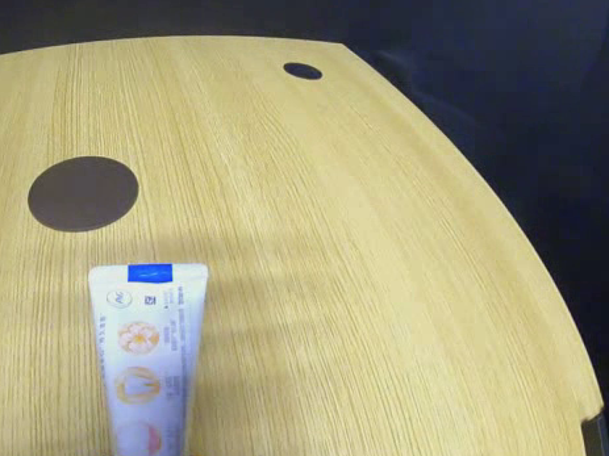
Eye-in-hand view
More than 46 centimetres between the camera and the light wood-grain counter at (x=322, y=323)? Return a boolean. False
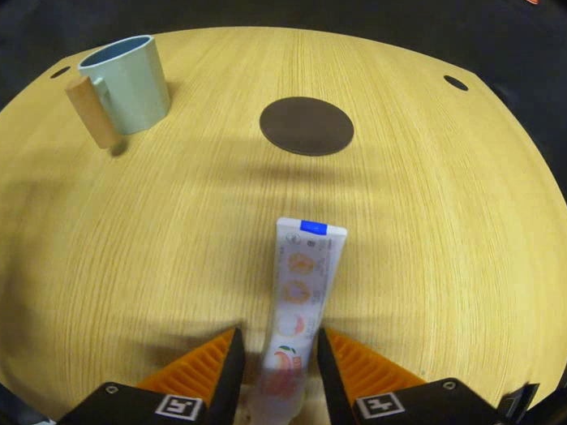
More than 9.7 centimetres between the camera and the cup at (x=124, y=87)? Return a boolean. True
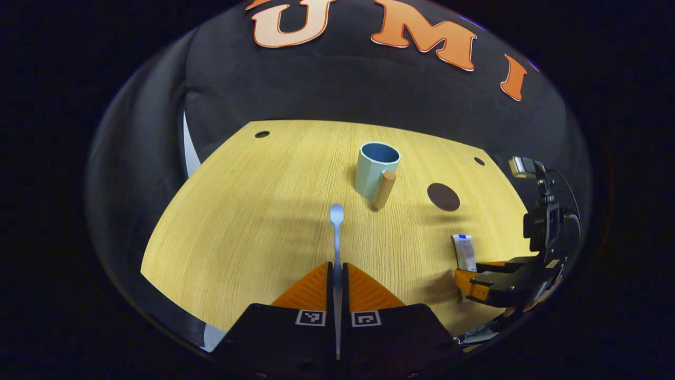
More than 40 centimetres between the camera and the light blue cup at (x=375, y=168)? Return a boolean. False
